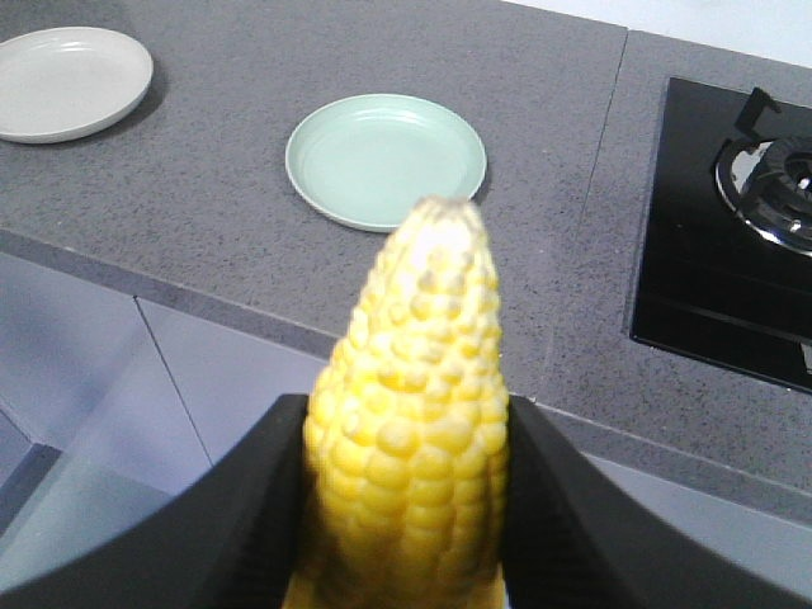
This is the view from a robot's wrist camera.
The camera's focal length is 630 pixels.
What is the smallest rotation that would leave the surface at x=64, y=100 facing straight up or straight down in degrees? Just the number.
1
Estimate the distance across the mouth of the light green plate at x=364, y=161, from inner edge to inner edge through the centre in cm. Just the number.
18
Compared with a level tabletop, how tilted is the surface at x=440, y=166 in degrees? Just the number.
6
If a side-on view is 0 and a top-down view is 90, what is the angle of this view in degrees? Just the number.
53
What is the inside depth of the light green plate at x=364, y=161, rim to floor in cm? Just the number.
2
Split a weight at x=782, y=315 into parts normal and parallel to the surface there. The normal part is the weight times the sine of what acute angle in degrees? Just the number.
89
